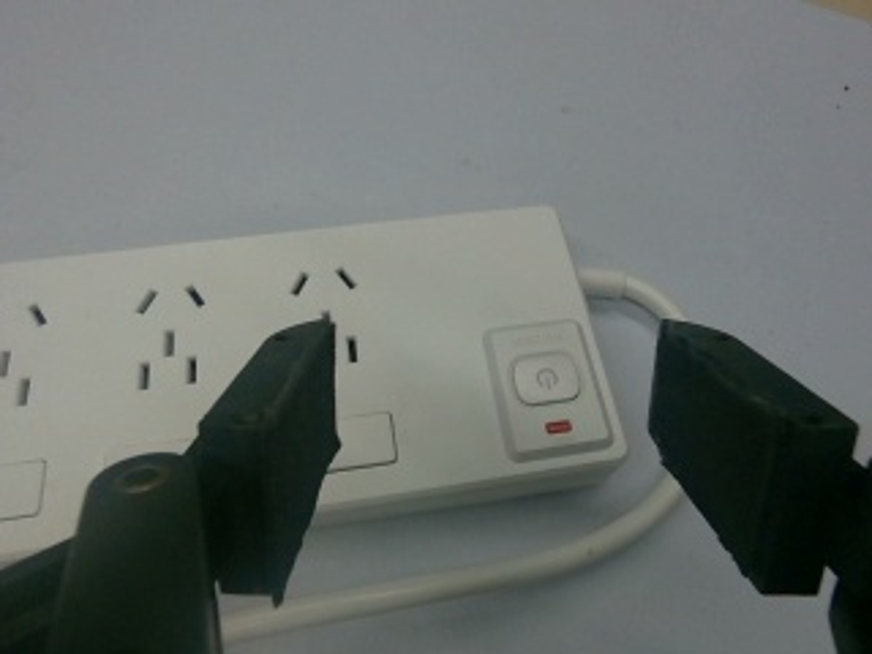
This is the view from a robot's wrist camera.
The actual distance between the power button at pixel (549, 385) and the power strip at pixel (50, 366) is close to 137 mm.
To fit around the power button at pixel (549, 385), the fingers should spread 17 mm.
